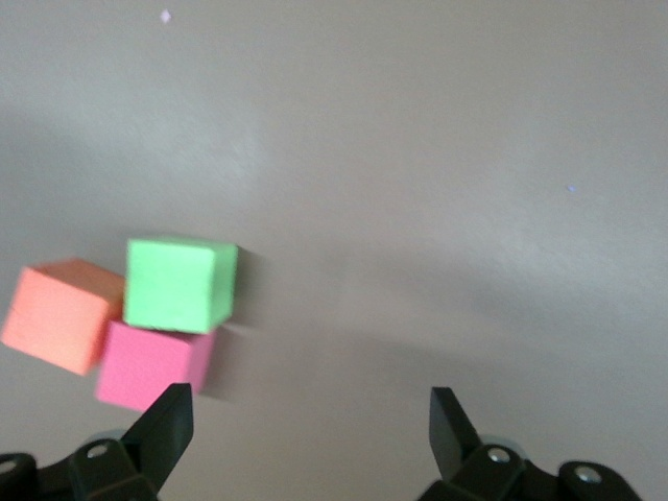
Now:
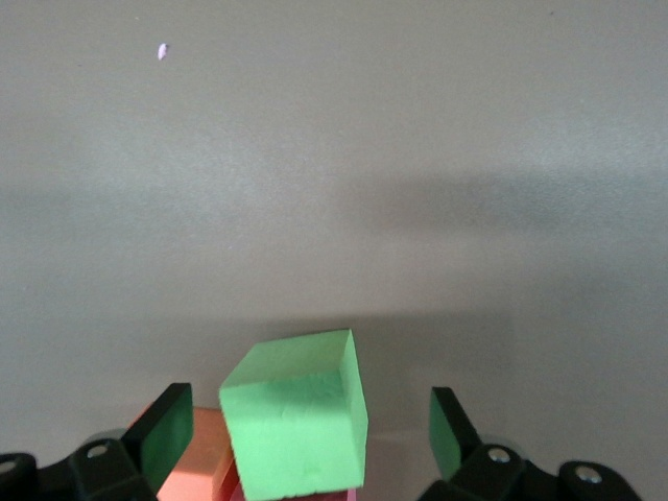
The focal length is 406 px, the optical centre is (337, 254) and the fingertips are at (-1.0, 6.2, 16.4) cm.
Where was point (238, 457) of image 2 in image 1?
[129, 291]
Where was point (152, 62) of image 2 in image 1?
[155, 20]
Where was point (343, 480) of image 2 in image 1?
[196, 325]
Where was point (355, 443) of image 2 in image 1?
[210, 301]
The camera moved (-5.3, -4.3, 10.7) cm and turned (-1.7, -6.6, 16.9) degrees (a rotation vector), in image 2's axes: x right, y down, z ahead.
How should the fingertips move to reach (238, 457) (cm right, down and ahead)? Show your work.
Same point in image 1: (129, 291)
Lens distortion: small
With the camera's turn undone = (129, 291) rotated by (1.7, 6.6, -16.9) degrees = (202, 327)
Parallax in y = 327 - 457 = -130 px
Pixels from centre = 327 - 254 = 73 px
Depth = (focal length · move down - pixels from centre · move ahead) / parallax = (406 · (-4.3) - 73 · 10.7) / (-130) = (-1745.8 - 781.1) / (-130) = -2526.9 / (-130) = 19.4 cm
Right of the camera = (x - centre x) · depth / focal length = (238 - 337) · 19.4 / 406 = -4.7 cm
Down from the camera = (y - centre y) · depth / focal length = (457 - 254) · 19.4 / 406 = 9.7 cm
From the fingertips = (right, down, depth) - fingertips = (-4.7, 9.7, 19.4) - (-1.0, 6.2, 16.4) = (-3.7, 3.5, 3.0) cm
Is that point where the fingertips would close? no
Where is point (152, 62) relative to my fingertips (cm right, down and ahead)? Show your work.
Same point in image 1: (155, 20)
Lens distortion: small
With the camera's turn undone = (155, 20) rotated by (1.7, 6.6, -16.9) degrees = (147, 71)
Parallax in y = 71 - 62 = 9 px, too small to triangulate
Estimated depth ≈ 22.5 cm
Right of the camera ≈ -10.3 cm
Down from the camera ≈ -10.8 cm
From the fingertips = (right, down, depth) - fingertips = (-10.3, -10.8, 22.5) - (-1.0, 6.2, 16.4) = (-9.3, -17.0, 6.1) cm
Is that point where the fingertips would close? no
